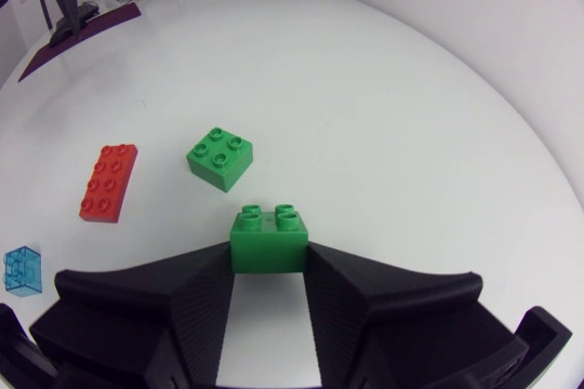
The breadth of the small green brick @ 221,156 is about 1.3 inches.
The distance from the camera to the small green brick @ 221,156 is 5.8 inches.
